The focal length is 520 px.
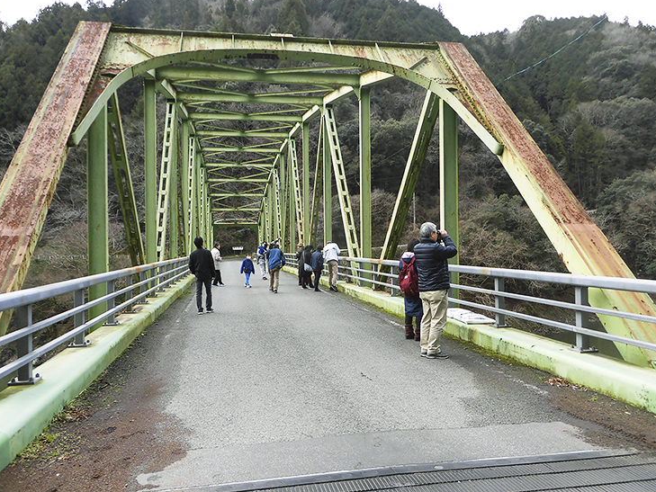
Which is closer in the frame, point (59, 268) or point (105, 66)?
point (105, 66)

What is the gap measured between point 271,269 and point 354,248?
2.61 metres

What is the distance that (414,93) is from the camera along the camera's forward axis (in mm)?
55263

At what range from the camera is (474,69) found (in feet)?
29.4

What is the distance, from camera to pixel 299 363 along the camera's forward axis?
572 centimetres

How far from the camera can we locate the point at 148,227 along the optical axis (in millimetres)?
12465

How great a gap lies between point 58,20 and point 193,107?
3812 centimetres

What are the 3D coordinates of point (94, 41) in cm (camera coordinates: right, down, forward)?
(-361, -316, 803)

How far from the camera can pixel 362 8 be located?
6897cm

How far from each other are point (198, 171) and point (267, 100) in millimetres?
11152

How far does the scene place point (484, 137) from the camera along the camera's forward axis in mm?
7554

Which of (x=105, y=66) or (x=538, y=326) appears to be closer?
(x=105, y=66)

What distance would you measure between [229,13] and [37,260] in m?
59.6

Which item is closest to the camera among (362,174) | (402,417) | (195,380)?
(402,417)

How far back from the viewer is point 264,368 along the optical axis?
18.1 feet

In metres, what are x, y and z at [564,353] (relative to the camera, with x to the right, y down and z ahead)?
(2.25, 1.03, 4.96)

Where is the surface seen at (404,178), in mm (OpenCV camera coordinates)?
(1501, -1324, 10208)

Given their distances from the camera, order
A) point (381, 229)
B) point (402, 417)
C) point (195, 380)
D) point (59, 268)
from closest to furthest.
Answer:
point (402, 417) < point (195, 380) < point (59, 268) < point (381, 229)

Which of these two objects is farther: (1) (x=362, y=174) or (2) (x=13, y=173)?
(1) (x=362, y=174)

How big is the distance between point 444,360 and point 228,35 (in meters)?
7.11

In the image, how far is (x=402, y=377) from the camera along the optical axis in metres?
5.10

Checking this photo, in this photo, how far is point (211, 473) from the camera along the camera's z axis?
9.61 feet

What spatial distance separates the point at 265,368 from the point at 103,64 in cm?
560
